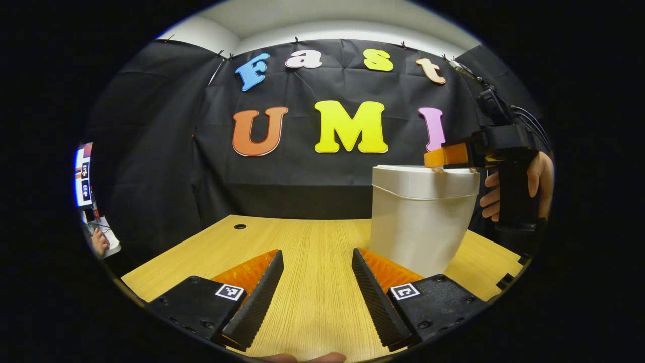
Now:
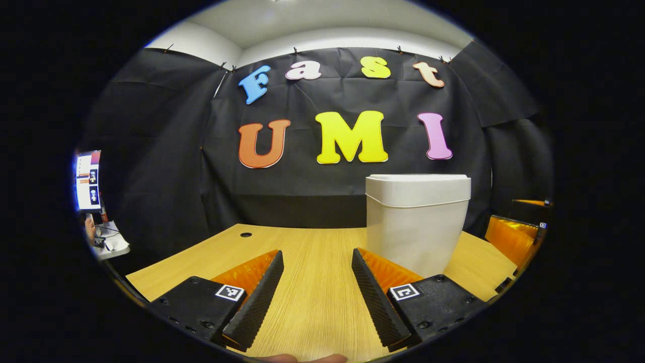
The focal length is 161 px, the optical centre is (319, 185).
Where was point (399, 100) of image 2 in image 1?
[401, 93]
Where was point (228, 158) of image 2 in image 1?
[221, 146]
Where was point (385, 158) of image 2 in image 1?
[384, 149]
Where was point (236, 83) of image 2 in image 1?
[232, 71]
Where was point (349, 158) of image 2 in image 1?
[349, 148]
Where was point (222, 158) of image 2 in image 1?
[215, 146]
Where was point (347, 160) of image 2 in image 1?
[346, 150]
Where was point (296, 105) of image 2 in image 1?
[295, 92]
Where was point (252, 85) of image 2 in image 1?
[249, 73]
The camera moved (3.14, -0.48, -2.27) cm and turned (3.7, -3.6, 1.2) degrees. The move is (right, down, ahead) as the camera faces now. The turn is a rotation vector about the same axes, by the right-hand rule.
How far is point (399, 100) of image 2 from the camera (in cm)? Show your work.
Match in image 1: (401, 93)
Lens distortion: too large to triangulate
Depth by eye ≈ 66.0 cm
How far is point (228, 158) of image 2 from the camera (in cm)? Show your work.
Match in image 1: (221, 146)
Lens distortion: too large to triangulate
Depth by eye ≈ 73.9 cm
